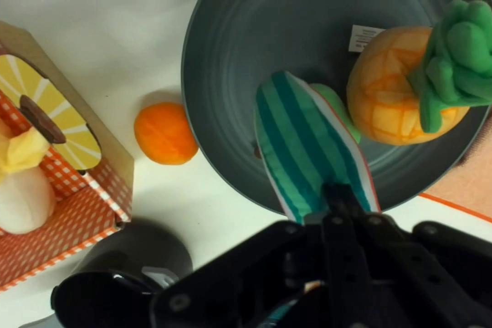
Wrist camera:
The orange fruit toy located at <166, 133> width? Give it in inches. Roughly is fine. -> 2 in.
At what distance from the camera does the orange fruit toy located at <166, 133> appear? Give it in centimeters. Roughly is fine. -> 28 cm.
